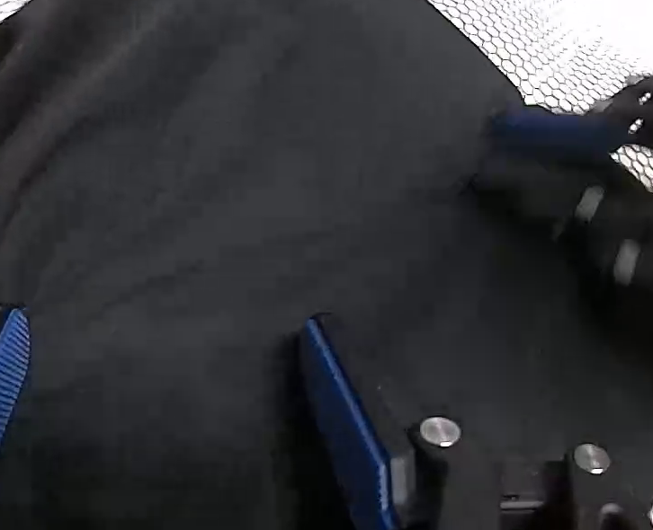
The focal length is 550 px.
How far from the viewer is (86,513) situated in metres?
0.117

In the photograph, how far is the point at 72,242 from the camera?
152 millimetres

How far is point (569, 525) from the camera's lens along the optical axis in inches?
2.93

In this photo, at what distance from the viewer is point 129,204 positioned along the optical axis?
0.534ft

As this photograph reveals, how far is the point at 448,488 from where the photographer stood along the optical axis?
0.264 feet

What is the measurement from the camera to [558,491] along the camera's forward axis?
82mm

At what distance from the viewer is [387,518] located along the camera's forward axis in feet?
0.258
